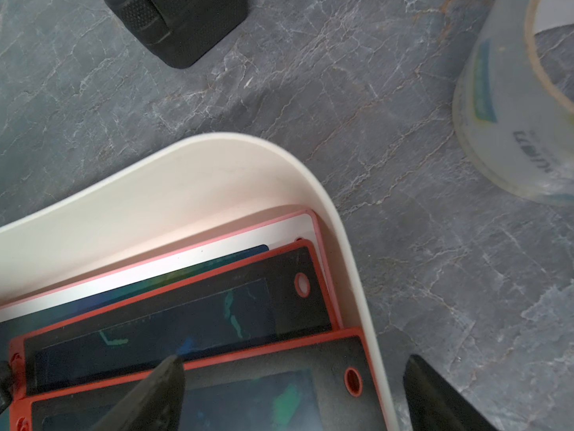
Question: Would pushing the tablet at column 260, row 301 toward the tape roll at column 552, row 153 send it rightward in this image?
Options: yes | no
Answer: yes

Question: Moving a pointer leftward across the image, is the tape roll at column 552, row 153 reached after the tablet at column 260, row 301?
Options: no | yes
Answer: no

